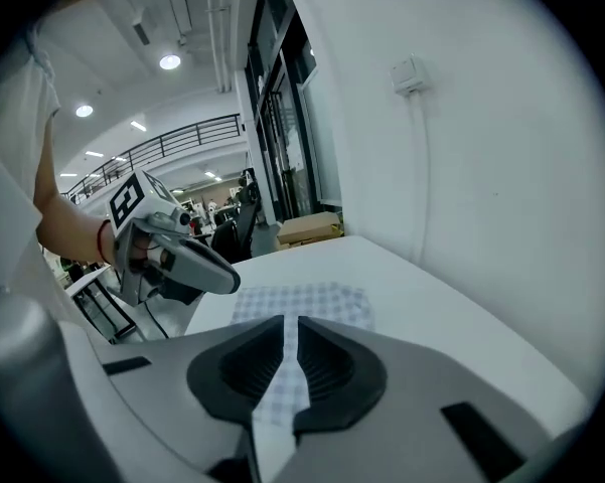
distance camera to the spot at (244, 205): 49.0 inches
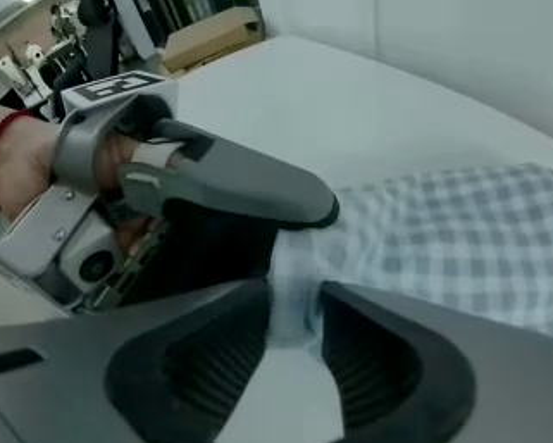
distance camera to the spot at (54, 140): 4.3 inches
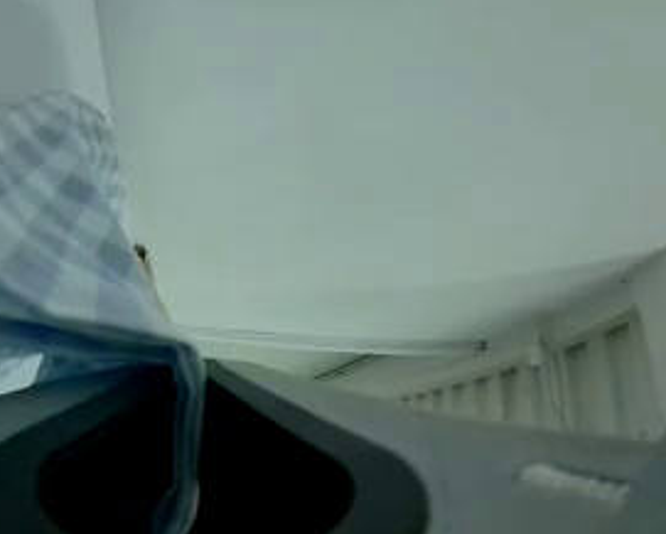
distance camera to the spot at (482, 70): 20.0 inches
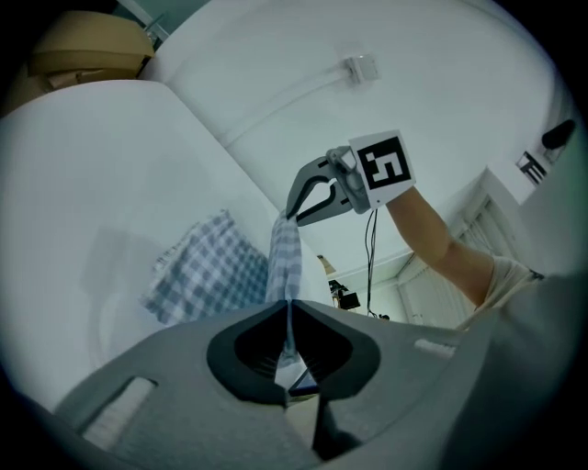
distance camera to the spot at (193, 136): 10.4 inches
